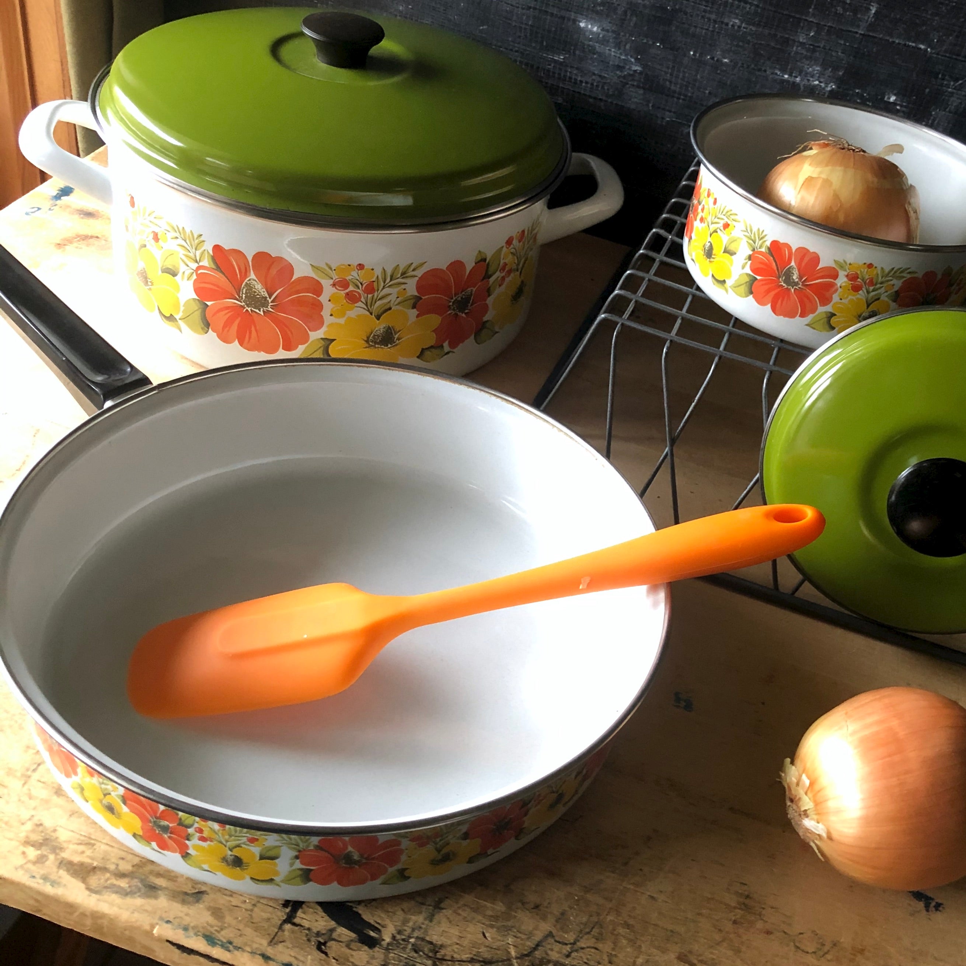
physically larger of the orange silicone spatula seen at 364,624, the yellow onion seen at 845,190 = the orange silicone spatula
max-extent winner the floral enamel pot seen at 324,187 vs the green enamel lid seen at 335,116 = the floral enamel pot
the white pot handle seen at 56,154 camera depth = 0.770 meters
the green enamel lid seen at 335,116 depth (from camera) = 0.702 meters
